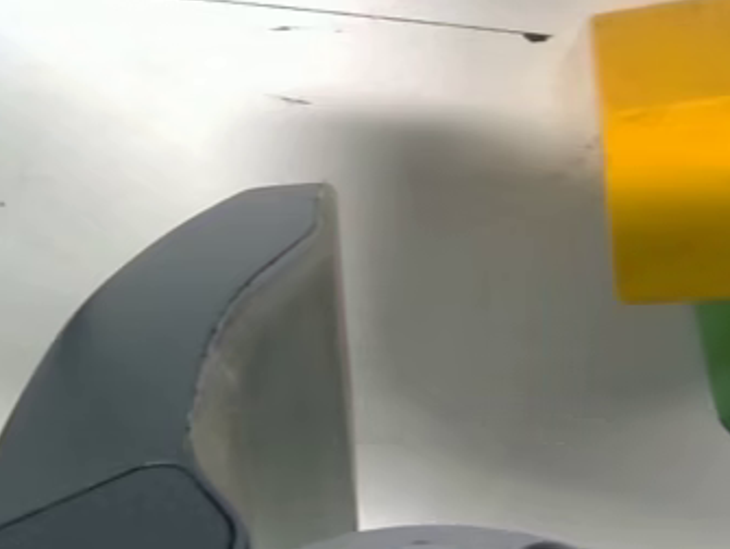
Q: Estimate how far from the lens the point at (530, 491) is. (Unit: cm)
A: 25.7 cm
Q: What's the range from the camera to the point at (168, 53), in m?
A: 0.182 m
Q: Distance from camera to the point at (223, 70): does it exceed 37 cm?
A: no
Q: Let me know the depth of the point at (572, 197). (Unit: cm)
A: 19.1 cm
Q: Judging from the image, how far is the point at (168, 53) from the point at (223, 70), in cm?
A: 1.2 cm
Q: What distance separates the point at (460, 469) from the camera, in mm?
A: 256 mm
